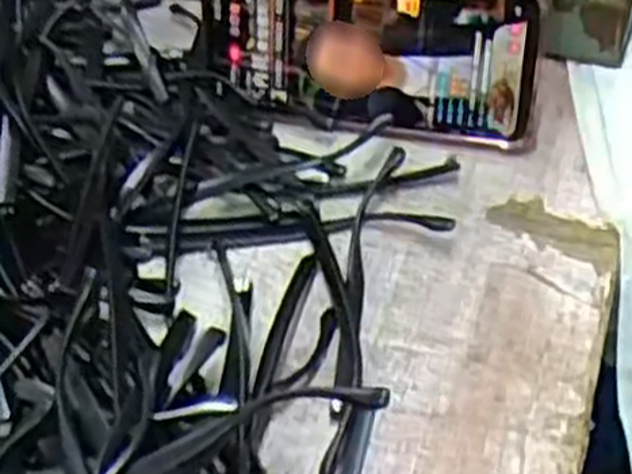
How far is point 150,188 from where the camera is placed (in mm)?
484

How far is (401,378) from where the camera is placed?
41.5 cm

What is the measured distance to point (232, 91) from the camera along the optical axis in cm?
51.5

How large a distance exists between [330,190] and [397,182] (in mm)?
33

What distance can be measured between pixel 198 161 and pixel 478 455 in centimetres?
18.8

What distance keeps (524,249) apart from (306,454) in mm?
138

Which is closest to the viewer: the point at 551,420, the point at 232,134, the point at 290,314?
the point at 551,420

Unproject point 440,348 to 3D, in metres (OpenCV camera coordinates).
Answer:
(0.051, 0.045, 0.423)

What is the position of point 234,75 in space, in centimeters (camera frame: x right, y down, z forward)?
(-4.0, -8.1, 52.1)

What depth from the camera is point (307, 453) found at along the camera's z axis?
0.40 m

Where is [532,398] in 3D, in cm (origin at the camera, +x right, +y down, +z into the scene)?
(8.4, 6.3, 40.3)

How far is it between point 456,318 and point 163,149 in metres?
0.16

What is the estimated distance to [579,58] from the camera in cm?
54.9

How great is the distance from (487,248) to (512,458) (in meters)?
0.11

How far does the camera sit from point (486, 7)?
472mm

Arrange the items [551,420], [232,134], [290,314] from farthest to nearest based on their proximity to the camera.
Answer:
[232,134] → [290,314] → [551,420]

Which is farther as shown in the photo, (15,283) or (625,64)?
(625,64)

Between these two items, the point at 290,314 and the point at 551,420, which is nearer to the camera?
the point at 551,420

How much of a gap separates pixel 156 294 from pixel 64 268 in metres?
0.04

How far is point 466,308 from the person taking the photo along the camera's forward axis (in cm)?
43.8

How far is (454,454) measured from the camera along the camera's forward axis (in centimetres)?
39.0

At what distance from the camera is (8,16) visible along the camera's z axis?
0.52 metres
